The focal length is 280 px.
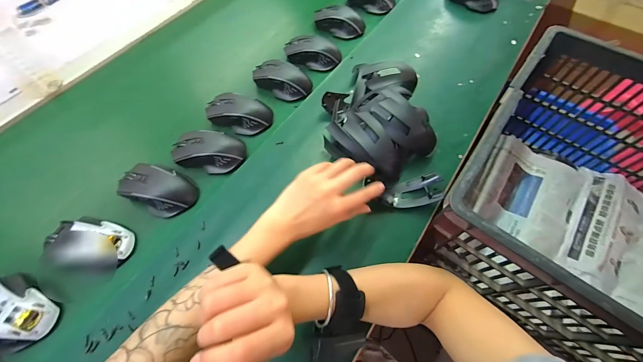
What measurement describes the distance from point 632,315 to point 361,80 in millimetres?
473

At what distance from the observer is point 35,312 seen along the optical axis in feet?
1.156

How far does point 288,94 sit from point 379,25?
0.950 feet

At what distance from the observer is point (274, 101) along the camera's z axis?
0.556 meters

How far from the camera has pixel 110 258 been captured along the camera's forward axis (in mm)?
389

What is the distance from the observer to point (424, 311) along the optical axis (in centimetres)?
34.5

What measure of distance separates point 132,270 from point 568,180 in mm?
890

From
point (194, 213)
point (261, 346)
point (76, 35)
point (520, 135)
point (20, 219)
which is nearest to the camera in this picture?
point (261, 346)

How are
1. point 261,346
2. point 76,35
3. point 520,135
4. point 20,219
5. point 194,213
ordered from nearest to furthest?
point 261,346 → point 194,213 → point 20,219 → point 76,35 → point 520,135

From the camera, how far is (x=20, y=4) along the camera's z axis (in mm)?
647

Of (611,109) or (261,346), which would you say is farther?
(611,109)

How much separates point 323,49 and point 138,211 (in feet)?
1.467

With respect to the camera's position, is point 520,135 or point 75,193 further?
point 520,135

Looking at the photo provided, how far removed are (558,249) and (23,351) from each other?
2.977 feet

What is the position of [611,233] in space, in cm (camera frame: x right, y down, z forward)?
(61.0, 11.0, 59.3)

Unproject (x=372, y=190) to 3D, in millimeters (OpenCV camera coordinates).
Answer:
(64, 12, 355)

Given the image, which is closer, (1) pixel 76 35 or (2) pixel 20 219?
(2) pixel 20 219

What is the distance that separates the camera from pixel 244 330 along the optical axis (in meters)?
0.185

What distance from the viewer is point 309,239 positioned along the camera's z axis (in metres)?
0.425

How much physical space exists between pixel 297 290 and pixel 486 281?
1.200 feet

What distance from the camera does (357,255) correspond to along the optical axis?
1.352 ft

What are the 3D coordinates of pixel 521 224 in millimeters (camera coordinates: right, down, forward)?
(435, 96, 613)

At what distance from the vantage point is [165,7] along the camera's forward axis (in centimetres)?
68.6
